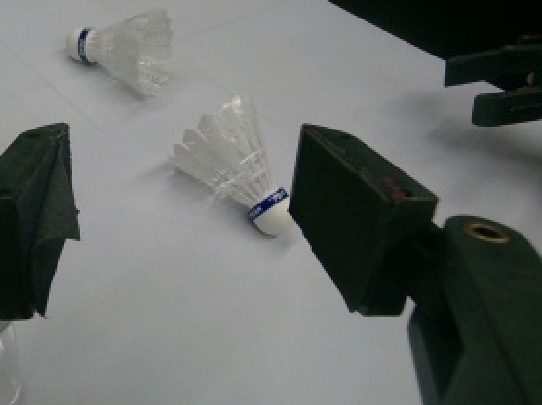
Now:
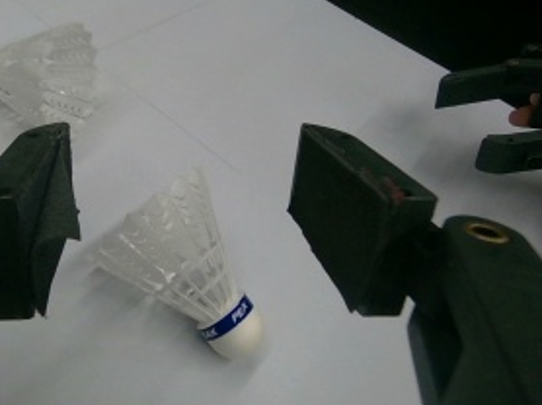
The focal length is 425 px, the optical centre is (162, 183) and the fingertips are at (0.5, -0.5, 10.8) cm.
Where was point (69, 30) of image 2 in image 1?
[154, 15]
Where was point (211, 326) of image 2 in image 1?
[257, 205]
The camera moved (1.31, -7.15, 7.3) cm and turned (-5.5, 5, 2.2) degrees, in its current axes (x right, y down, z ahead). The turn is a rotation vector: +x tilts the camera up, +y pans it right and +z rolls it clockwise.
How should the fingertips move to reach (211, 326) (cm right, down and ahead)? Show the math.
Match in image 1: (257, 205)
Lens distortion: small
With the camera's turn undone = (257, 205) rotated by (5.5, -5, -2.2) degrees = (219, 161)
Parallax in y = 161 - 326 = -165 px
Pixels from centre = 161 - 183 = -22 px
Depth = (focal length * move down - pixels from centre * move ahead) / parallax = (425 * (-7.15) - (-22) * 7.3) / (-165) = (-3038.75 - (-160.6)) / (-165) = -2878.15 / (-165) = 17.4 cm
Right of the camera = (x - centre x) * depth / focal length = (211 - 162) * 17.4 / 425 = 2.0 cm
Down from the camera = (y - centre y) * depth / focal length = (326 - 183) * 17.4 / 425 = 5.9 cm
From the fingertips = (right, down, depth) - fingertips = (2.0, 5.9, 17.4) - (0.5, -0.5, 10.8) = (1.5, 6.4, 6.6) cm
If I closed now, would that point be between the fingertips? no
